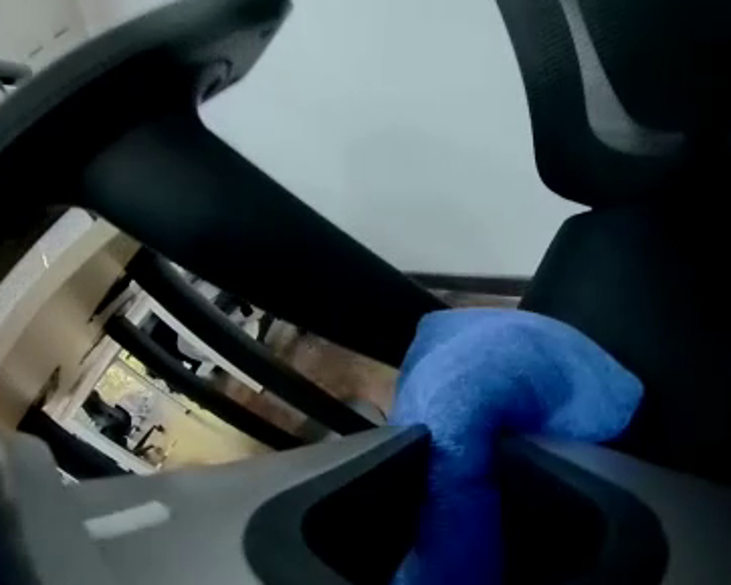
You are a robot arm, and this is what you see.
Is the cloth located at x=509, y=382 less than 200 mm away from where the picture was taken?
yes

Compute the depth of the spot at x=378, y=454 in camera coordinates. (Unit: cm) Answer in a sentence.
The distance from the camera to the spot at x=378, y=454 is 8.0 cm.

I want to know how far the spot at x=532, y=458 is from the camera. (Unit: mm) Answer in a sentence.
Seen from the camera, the spot at x=532, y=458 lies at a depth of 69 mm.

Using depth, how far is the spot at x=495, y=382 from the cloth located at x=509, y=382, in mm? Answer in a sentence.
A string stretched from the spot at x=495, y=382 to the cloth located at x=509, y=382 would measure 5 mm.

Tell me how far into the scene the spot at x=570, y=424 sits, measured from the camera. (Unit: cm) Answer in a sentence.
From the viewpoint of this photo, the spot at x=570, y=424 is 8.7 cm away.

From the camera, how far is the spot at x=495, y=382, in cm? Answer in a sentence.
From where the picture was taken, the spot at x=495, y=382 is about 9.3 cm away.

